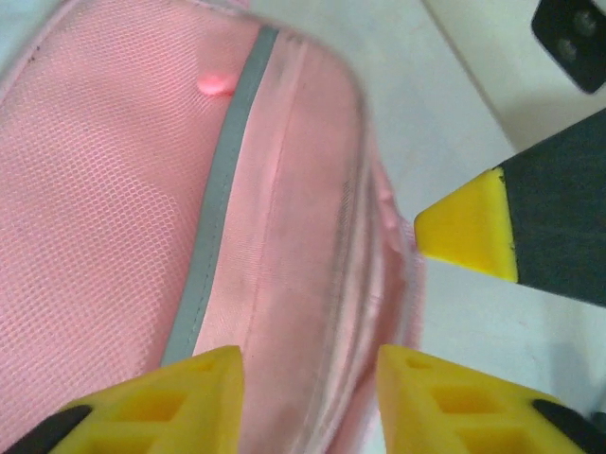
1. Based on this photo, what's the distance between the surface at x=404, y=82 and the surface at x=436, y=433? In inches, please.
18.5 in
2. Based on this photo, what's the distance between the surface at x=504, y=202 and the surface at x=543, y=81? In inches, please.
20.6 in
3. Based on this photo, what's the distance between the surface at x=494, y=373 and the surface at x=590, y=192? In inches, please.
12.6 in
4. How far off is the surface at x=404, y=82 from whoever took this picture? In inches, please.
18.1 in
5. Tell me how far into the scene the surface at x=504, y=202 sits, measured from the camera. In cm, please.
10.8 cm
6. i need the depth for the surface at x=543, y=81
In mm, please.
510 mm
